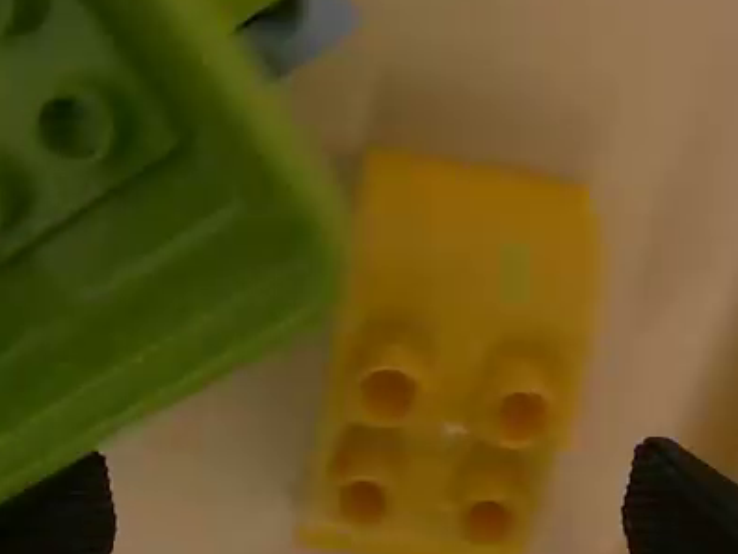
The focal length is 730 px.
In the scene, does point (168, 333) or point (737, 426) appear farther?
point (737, 426)

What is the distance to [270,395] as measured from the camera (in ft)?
0.406

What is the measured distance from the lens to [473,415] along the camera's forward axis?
97 mm

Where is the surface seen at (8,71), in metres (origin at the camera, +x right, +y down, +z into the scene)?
(-0.036, -0.020, 0.070)

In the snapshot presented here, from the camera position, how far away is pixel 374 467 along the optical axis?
0.333 feet

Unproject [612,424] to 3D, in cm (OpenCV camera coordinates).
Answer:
(4.1, 2.5, 12.3)

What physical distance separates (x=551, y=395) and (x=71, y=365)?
5.8 centimetres

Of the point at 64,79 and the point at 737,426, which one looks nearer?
the point at 64,79

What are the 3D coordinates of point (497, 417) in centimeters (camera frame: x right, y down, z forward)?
(1.7, 1.8, 9.7)

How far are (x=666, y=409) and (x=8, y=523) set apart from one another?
9.8cm

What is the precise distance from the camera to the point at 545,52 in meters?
0.100

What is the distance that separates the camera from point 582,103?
0.336 feet

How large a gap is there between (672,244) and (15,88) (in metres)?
0.091

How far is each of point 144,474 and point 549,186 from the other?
8.6 centimetres

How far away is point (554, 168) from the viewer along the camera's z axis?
10.6cm

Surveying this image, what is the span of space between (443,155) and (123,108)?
0.050m

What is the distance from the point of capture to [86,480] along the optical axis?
0.084m

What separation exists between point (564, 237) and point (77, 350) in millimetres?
62

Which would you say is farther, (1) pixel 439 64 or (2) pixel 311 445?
(2) pixel 311 445

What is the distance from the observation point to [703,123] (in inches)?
4.04

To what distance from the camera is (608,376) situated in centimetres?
12.0

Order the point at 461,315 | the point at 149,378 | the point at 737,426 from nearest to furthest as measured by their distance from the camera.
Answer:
the point at 149,378 → the point at 461,315 → the point at 737,426

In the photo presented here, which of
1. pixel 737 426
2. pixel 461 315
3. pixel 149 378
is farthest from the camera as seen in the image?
pixel 737 426
